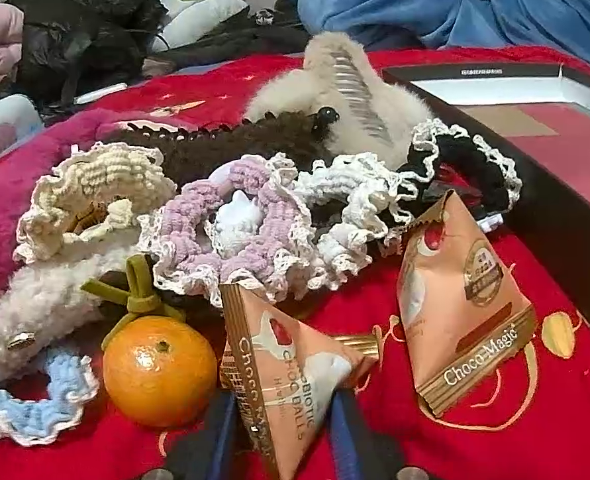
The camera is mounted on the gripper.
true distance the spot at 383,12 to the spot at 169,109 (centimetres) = 47.0
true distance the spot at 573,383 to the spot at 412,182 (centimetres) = 8.9
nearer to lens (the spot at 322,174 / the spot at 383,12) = spot at 322,174
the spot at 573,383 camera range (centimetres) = 10.0
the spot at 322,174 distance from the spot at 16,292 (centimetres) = 12.9
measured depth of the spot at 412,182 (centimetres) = 14.5
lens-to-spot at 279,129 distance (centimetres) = 18.6
